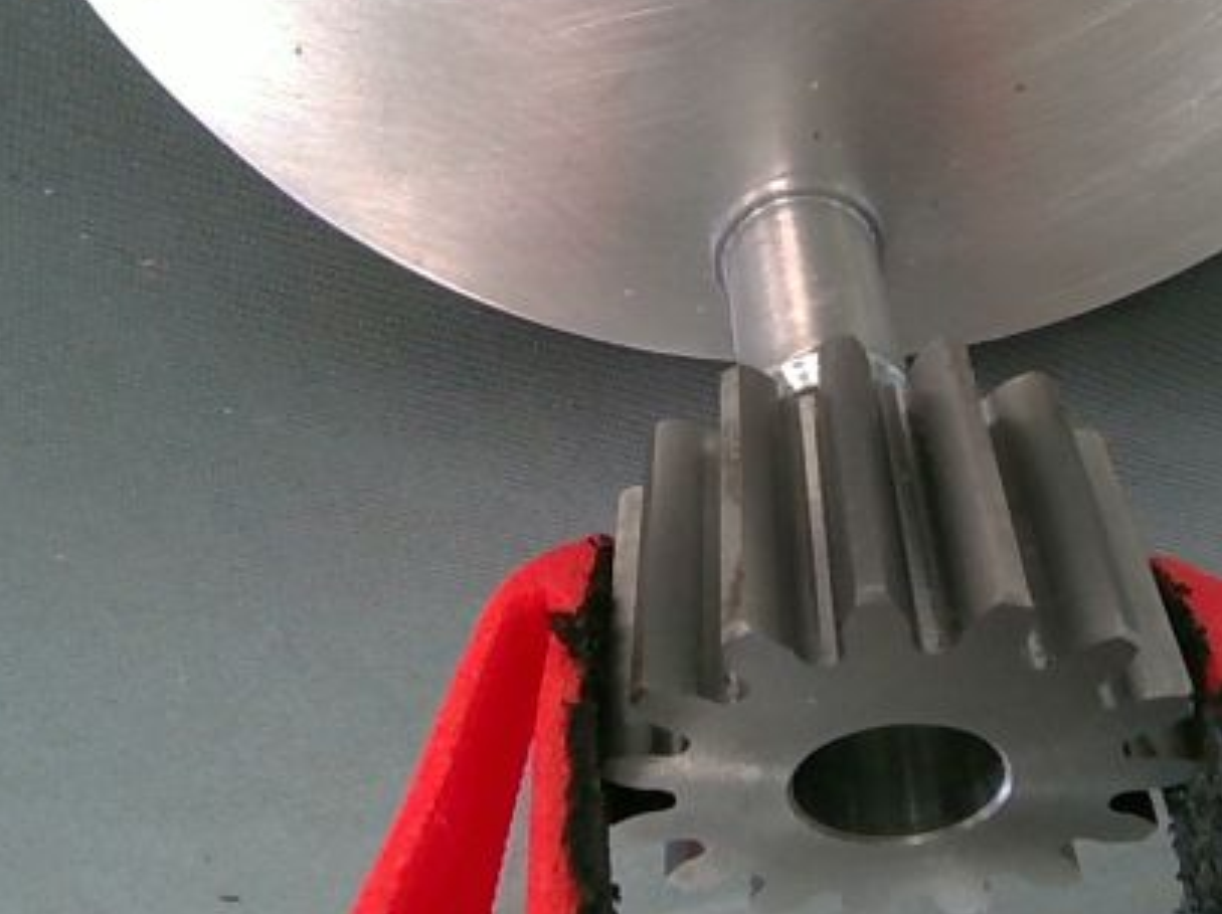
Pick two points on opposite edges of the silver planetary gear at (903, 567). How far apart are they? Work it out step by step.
Real size ≈ 3.9 cm
Edge pixels: (894, 892), (910, 367)
Size in the image = √((910 - 894)² + (892 - 367)²) = 525 px
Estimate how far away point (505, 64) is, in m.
0.10
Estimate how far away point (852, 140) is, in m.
0.11
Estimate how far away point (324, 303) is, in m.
0.12
